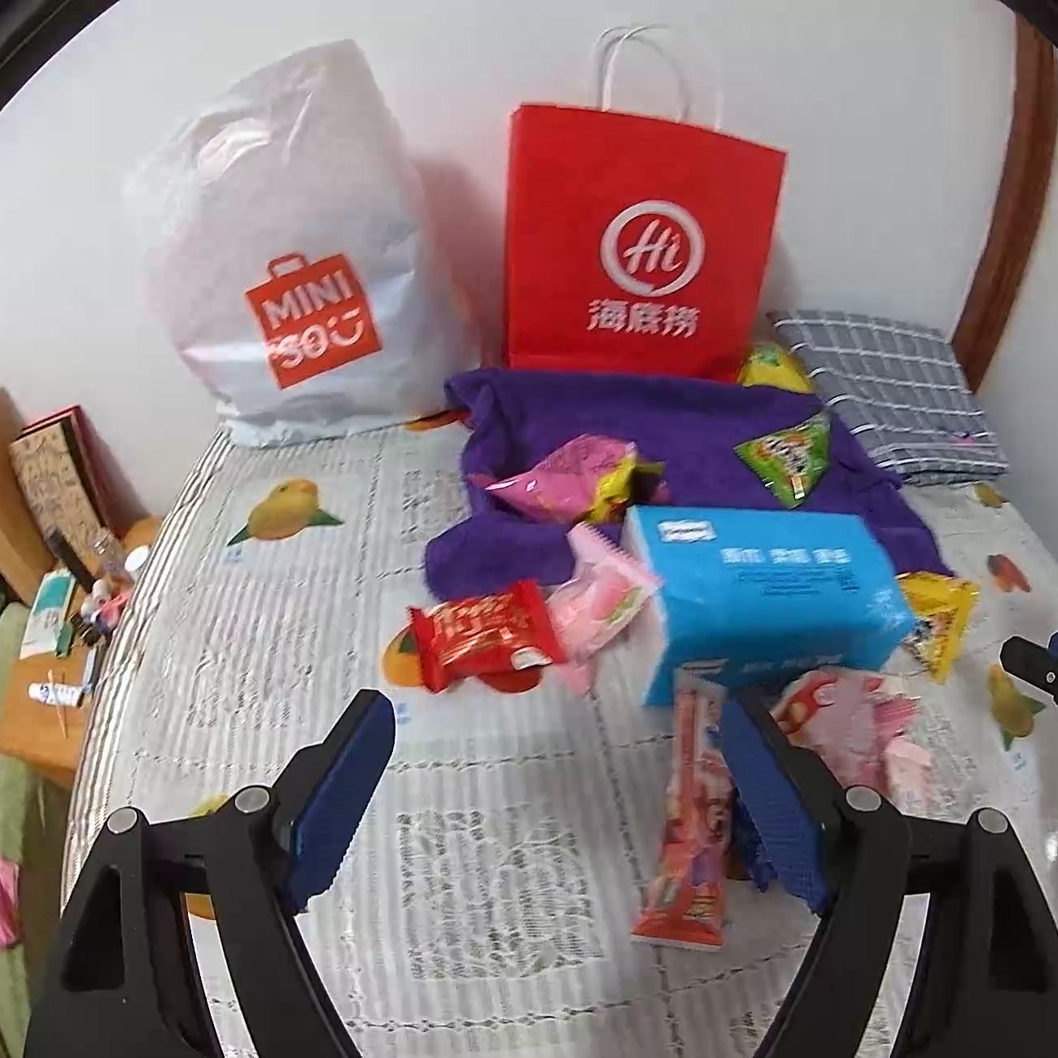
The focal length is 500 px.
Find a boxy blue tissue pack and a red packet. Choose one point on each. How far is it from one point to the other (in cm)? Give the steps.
Boxy blue tissue pack: pixel (767, 596), depth ≈ 22.0 cm
Red packet: pixel (491, 633), depth ≈ 23.4 cm
Offset across the image ≈ 13.1 cm
Depth offset = 23.4 - 22.0 = 1.4 cm
Distance = √(offset across the image² + depth offset²) = √(13.1² + 1.4²) = 13.2 cm
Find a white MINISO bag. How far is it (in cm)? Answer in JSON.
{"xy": [301, 288], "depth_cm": 28.7}
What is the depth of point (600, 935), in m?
0.162
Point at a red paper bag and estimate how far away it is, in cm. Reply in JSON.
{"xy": [640, 225], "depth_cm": 32.7}
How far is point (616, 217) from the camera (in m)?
0.320
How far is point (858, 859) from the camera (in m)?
0.055
